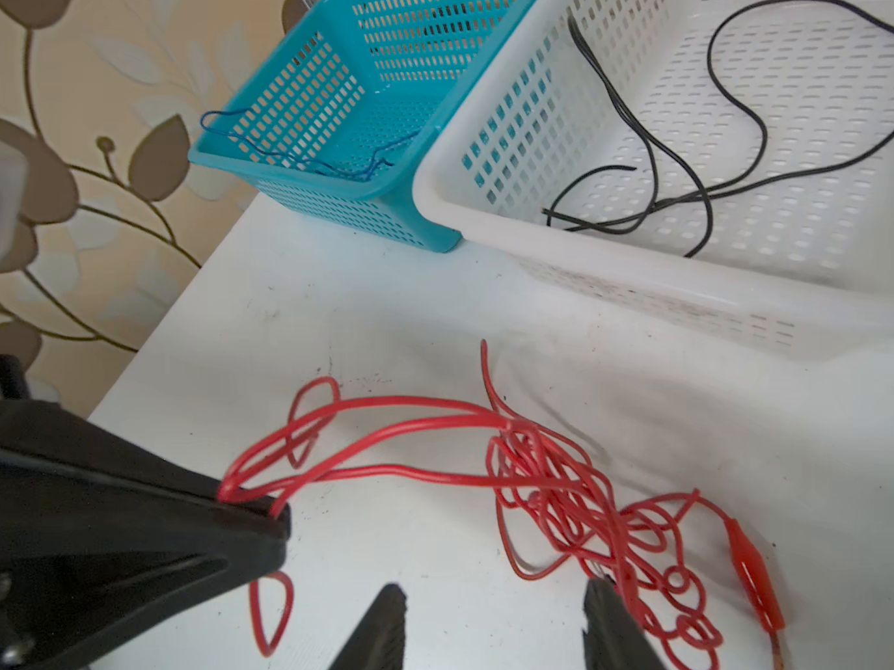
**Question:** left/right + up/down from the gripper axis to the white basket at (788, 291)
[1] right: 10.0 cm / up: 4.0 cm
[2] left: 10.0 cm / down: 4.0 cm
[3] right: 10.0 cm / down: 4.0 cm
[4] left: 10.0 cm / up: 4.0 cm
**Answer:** [1] right: 10.0 cm / up: 4.0 cm

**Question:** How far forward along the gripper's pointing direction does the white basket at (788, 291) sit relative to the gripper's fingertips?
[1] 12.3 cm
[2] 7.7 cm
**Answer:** [2] 7.7 cm

